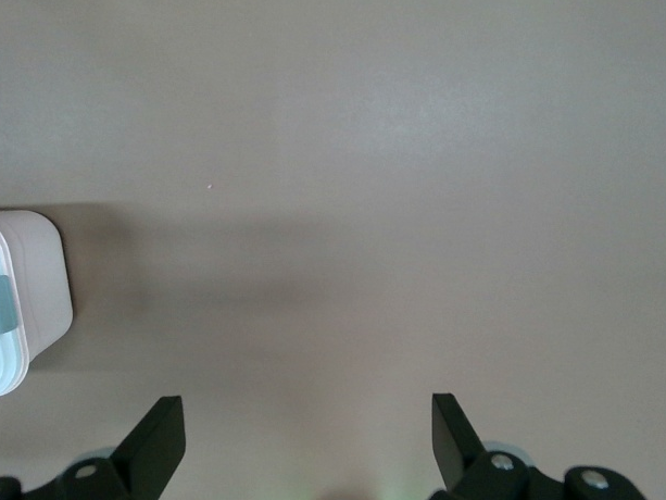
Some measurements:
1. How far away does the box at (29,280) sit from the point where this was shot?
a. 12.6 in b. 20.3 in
b
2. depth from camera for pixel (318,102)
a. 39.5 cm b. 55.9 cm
b
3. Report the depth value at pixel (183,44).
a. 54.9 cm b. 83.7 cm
a
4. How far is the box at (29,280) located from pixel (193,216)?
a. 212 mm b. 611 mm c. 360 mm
a
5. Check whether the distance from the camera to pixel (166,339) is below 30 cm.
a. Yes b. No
b
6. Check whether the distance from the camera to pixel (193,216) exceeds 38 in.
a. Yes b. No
b
